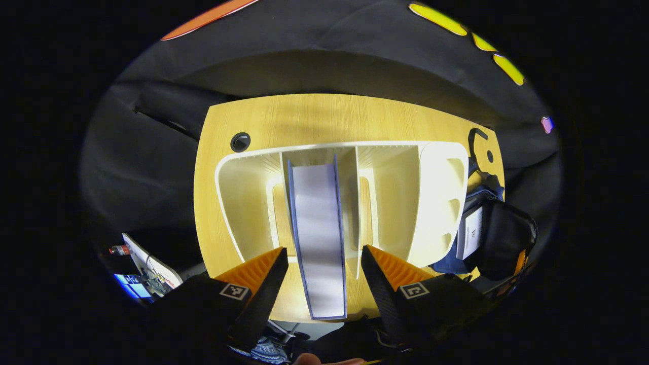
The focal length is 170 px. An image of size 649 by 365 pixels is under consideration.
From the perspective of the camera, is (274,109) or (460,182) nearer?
(460,182)

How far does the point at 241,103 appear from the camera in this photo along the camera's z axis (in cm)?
34.4

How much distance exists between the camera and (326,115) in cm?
34.7

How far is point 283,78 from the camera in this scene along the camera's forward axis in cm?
28.1

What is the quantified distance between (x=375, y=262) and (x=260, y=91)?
1.510 feet

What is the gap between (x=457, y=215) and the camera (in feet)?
0.611

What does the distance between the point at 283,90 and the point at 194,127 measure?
42.9cm

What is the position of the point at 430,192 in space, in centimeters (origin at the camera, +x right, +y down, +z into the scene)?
(13.7, 1.1, 17.5)

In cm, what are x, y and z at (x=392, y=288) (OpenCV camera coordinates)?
(4.2, 7.2, 7.2)

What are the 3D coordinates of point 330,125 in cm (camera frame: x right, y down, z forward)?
(1.4, -15.5, 34.7)

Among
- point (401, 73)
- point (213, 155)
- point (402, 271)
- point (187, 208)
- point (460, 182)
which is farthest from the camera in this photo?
point (187, 208)

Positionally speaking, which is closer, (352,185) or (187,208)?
(352,185)

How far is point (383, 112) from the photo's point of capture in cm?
35.0

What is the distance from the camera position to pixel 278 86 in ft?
1.034

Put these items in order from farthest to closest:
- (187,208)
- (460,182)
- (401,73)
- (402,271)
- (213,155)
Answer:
1. (187,208)
2. (213,155)
3. (401,73)
4. (460,182)
5. (402,271)

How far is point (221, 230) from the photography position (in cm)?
33.0

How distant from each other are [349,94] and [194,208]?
537 mm

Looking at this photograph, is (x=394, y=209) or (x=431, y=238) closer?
(x=431, y=238)

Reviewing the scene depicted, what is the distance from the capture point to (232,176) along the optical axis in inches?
7.41

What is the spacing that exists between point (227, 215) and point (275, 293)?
0.123 meters

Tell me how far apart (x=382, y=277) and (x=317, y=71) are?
389mm

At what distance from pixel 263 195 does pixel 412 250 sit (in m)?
0.294

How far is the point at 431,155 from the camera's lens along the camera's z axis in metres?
0.164
